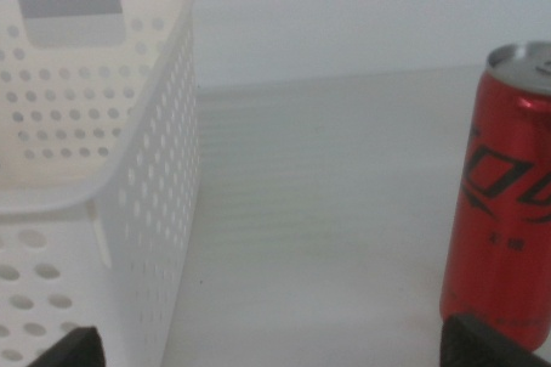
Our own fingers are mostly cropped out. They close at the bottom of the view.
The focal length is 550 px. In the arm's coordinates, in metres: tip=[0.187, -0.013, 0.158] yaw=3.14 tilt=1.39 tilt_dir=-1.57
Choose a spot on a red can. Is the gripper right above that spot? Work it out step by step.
Red can: pixel (534, 193)
Spot straight below the gripper: below the image
Error right in the image ≈ 0.105 m
Error up in the image ≈ 0.104 m
Image right, in the arm's axes = (cos(yaw), sin(yaw)) = (cos(3.14), sin(3.14)) = (-1.000, 0.002)
Image up, in the arm's axes = (-sin(yaw), cos(yaw)) = (-0.002, -1.000)
Move = error right × image right + error up × image up = 0.105 × (-1.000, 0.002) + 0.104 × (-0.002, -1.000) = (-0.105, -0.104) m
New position = tip + move = (0.187, -0.013) + (-0.105, -0.104) = (0.082, -0.117) m
Length of the move = √((-0.105)² + (-0.104)²) = 0.148 m
Lined up (within 0.02 m)? 0.148 ≥ 0.02, so no
